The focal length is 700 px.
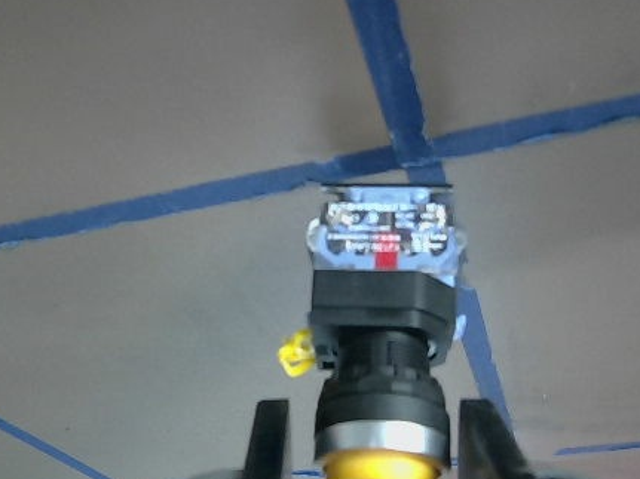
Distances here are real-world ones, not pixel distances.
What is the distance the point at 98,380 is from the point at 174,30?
19.2cm

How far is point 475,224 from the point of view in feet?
0.670

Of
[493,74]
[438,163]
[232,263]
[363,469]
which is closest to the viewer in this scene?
[363,469]

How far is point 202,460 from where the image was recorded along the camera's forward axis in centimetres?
38.0

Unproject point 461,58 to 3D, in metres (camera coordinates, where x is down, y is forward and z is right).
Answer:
(-0.040, 0.156, 0.031)

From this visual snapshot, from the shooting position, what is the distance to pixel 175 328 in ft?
0.851

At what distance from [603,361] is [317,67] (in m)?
0.183

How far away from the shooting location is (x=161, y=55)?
157 millimetres

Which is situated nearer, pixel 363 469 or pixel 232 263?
pixel 363 469

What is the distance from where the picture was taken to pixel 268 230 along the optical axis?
0.209m

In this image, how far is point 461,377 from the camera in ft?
0.944

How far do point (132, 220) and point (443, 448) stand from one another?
0.380 ft

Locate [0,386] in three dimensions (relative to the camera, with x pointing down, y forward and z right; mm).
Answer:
(65, 305, -140)

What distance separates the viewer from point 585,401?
305 mm

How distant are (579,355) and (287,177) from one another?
0.491 feet

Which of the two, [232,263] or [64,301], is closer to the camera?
[232,263]

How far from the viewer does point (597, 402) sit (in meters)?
0.306

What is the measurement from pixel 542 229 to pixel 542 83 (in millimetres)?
57

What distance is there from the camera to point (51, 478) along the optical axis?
0.412 meters

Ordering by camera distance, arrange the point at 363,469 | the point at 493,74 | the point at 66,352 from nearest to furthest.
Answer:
the point at 363,469 < the point at 493,74 < the point at 66,352

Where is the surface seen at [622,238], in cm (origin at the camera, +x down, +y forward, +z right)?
(0.0, 20.8, 9.1)

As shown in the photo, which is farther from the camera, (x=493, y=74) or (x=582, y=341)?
(x=582, y=341)

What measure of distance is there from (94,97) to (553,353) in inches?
7.60
